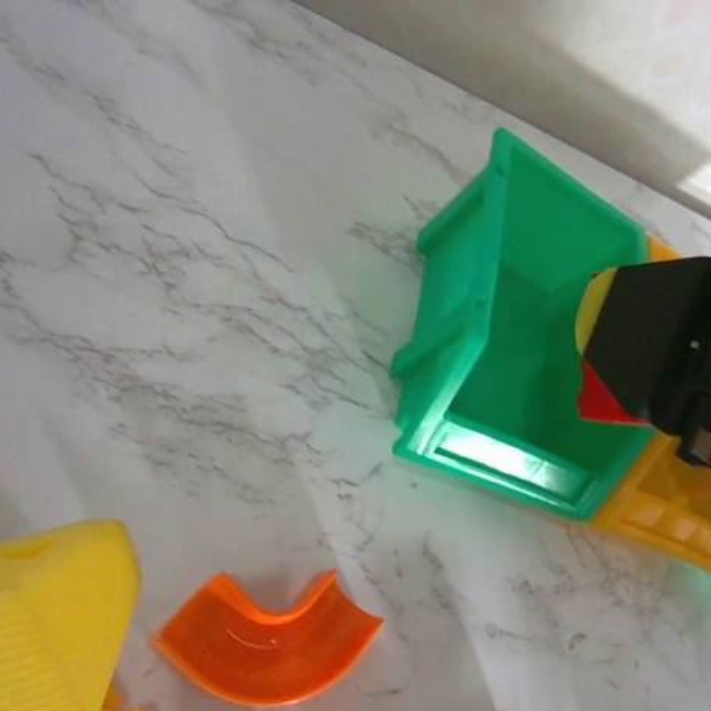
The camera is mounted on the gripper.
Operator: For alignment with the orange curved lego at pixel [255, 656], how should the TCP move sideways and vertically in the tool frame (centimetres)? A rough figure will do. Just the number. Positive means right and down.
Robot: (-7, +13)
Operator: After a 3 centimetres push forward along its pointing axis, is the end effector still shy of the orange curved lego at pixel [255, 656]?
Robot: yep
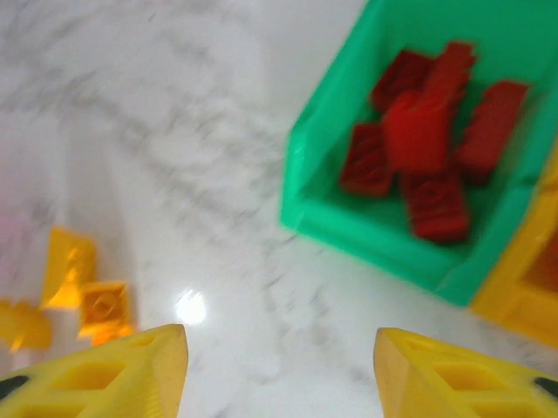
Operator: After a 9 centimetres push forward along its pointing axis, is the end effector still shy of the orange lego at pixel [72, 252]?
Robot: yep
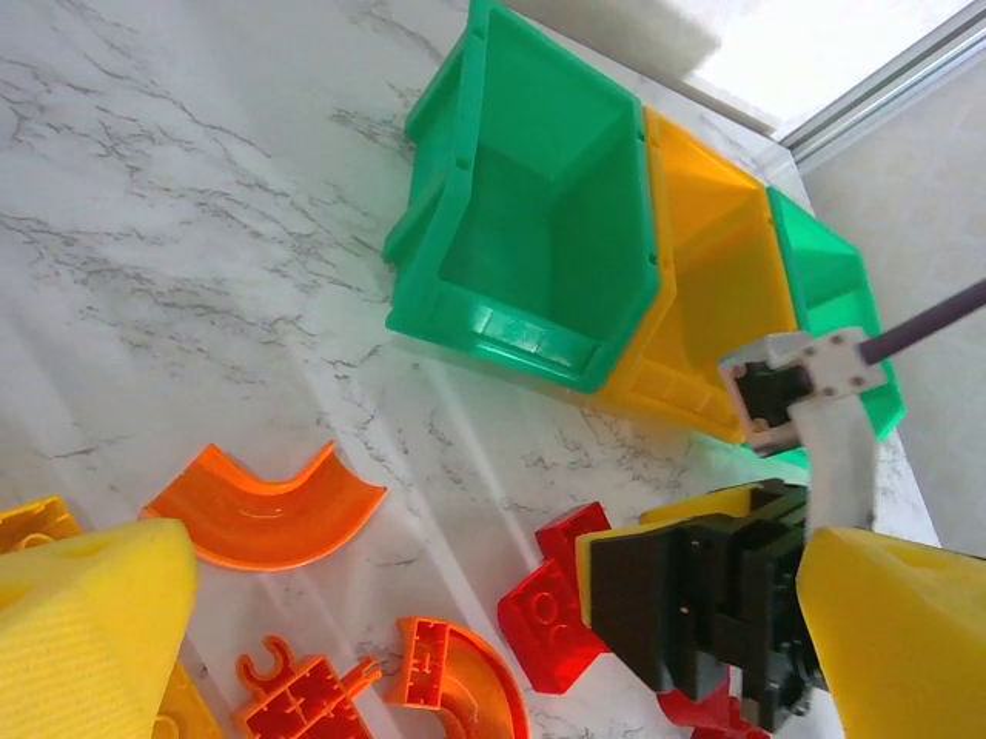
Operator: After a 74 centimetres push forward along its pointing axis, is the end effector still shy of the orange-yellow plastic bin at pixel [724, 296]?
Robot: nope
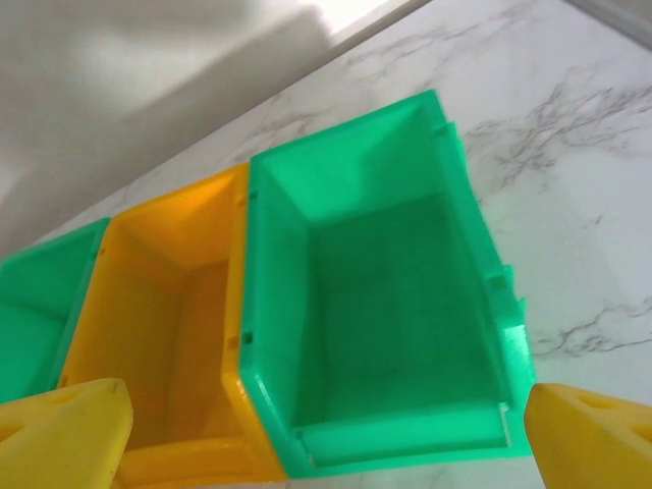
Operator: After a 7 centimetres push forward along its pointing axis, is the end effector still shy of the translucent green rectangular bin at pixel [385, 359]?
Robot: yep
